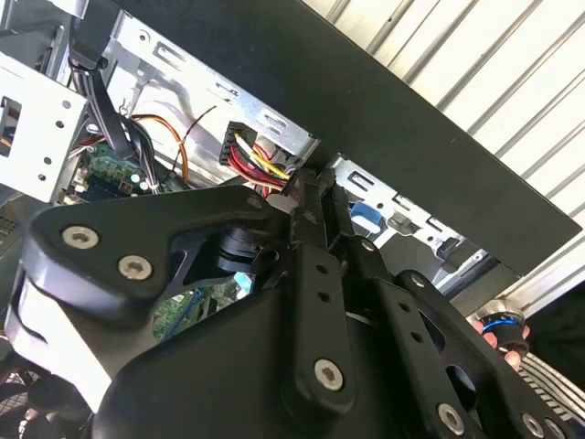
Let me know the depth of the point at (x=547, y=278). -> That's 0.424 m.
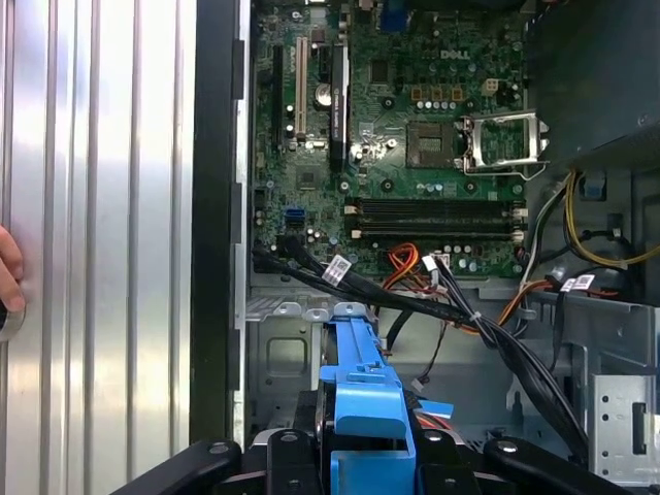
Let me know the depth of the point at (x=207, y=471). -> That's 0.097 m.
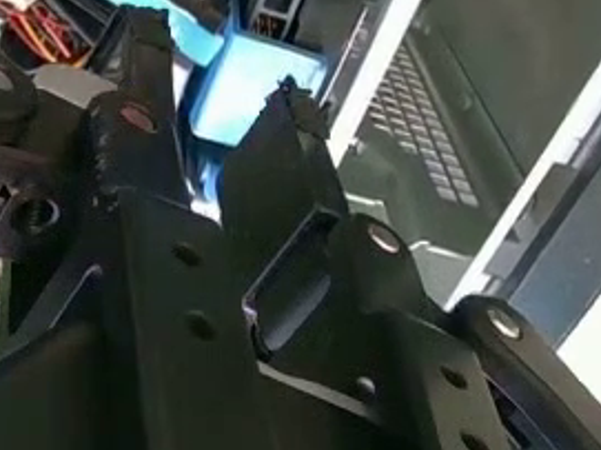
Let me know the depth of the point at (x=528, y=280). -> That's 0.204 m.
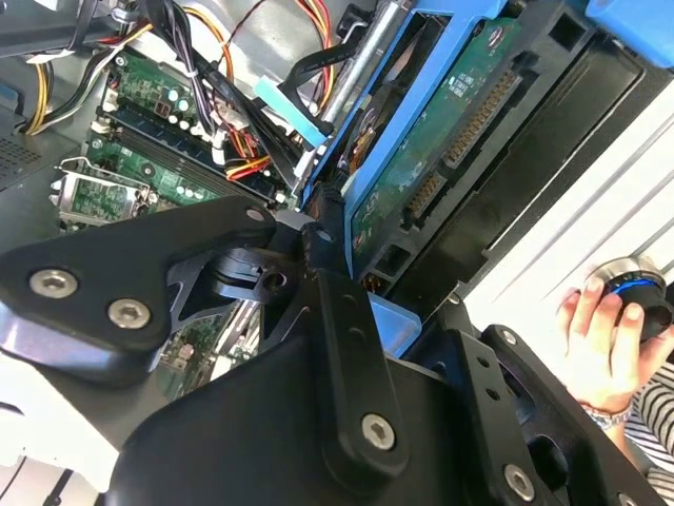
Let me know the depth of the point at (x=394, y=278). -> That's 0.115 m.
